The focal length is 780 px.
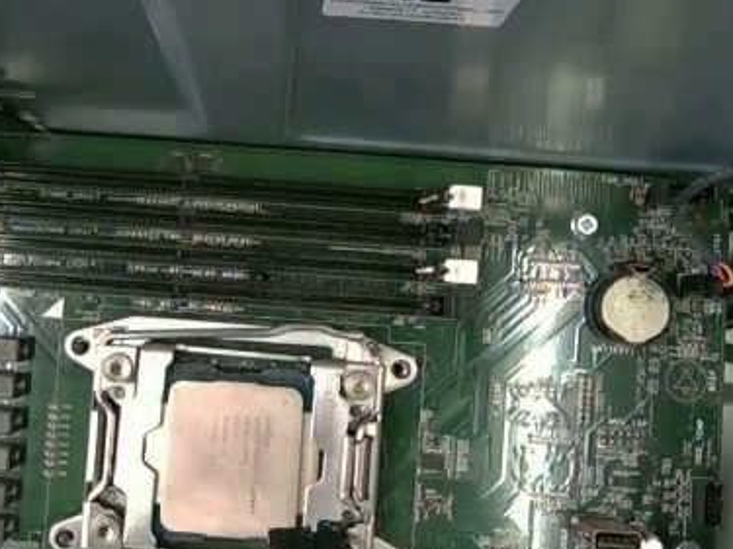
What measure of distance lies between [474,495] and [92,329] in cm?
12.1

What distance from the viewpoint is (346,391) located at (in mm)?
223

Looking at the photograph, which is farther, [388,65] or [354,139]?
[354,139]

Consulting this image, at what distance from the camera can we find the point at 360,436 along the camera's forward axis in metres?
0.223

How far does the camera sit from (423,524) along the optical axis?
0.231 m

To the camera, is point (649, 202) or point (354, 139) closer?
point (354, 139)

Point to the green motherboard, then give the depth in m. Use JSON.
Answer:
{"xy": [524, 428], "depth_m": 0.236}

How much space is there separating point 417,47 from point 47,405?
14.8 centimetres

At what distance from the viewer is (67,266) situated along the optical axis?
220mm

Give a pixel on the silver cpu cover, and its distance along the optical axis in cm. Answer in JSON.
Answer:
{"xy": [366, 428], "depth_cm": 22.4}

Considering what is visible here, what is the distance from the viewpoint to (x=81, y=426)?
0.219 metres

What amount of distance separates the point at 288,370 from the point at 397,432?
37mm

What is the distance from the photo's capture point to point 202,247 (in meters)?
0.223

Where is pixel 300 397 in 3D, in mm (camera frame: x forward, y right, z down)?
(220, -19, 35)

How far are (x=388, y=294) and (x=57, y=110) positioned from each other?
107 mm

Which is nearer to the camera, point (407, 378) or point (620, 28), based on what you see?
point (620, 28)

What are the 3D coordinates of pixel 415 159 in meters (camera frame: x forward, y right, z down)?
(0.232, 0.014, -0.034)

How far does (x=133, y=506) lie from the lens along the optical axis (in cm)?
21.3

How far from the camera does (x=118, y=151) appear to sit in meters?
0.224

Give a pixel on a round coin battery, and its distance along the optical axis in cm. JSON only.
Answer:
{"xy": [626, 301], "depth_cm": 23.5}
